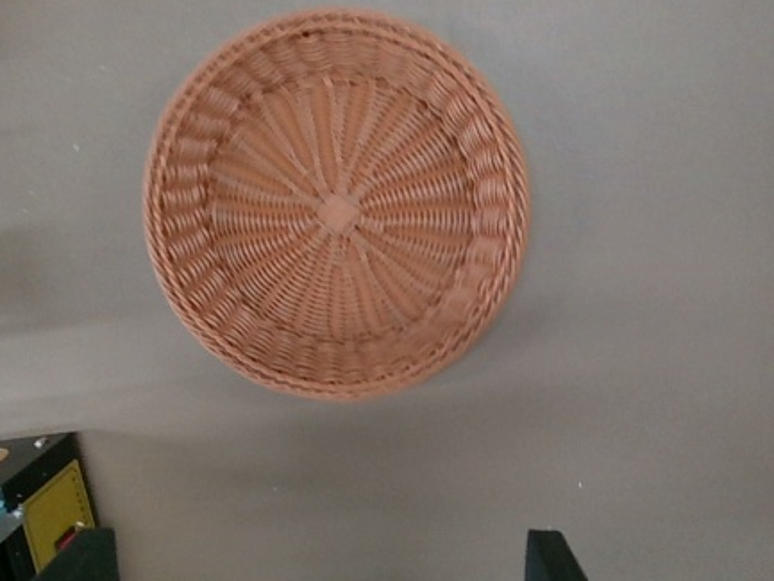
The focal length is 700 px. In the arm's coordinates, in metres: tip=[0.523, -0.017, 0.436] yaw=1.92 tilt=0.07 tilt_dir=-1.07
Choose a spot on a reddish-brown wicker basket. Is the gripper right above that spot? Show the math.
Reddish-brown wicker basket: at (335, 192)
Where the gripper would land: (398, 292)
Error right in the image ~ -0.051 m
Error up in the image ~ 0.082 m
Image right, in the arm's axes = (cos(yaw), sin(yaw)) = (cos(1.92), sin(1.92)) = (-0.342, 0.940)
Image up, in the arm's axes = (-sin(yaw), cos(yaw)) = (-0.940, -0.342)
Move = error right * image right + error up * image up = -0.051 * (-0.342, 0.940) + 0.082 * (-0.940, -0.342) = (-0.060, -0.076) m
Target = tip + move = (0.523, -0.017) + (-0.060, -0.076) = (0.463, -0.093) m
Length of the move = sqrt((-0.060)**2 + (-0.076)**2) = 0.097 m
Lined up (within 0.02 m)? 0.097 >= 0.02, so no
